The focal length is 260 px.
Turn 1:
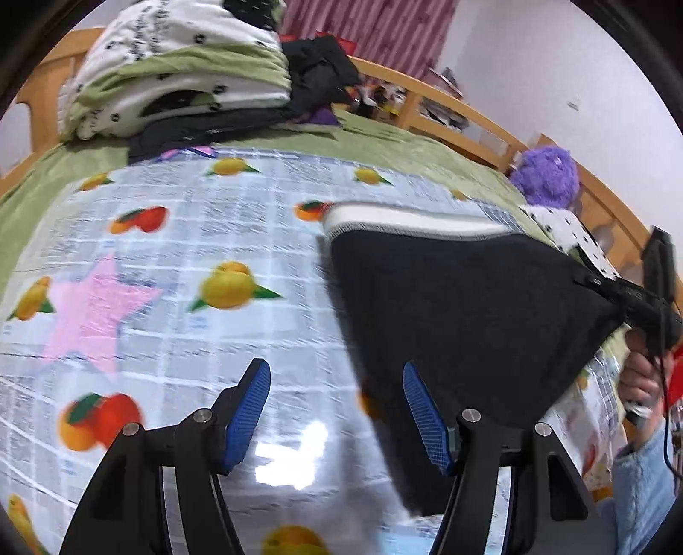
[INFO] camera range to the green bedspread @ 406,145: 75.5 cm
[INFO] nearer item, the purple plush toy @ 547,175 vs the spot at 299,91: the spot at 299,91
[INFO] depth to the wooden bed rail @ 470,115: 85.0 cm
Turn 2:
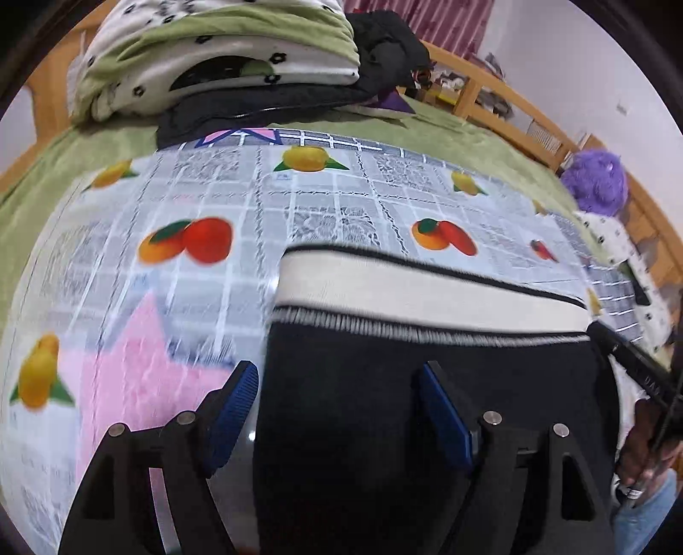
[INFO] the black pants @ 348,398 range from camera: 10.5 cm
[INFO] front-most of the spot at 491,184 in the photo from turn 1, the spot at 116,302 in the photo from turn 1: the spot at 116,302 in the photo from turn 1
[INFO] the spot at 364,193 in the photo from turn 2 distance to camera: 26.4 cm
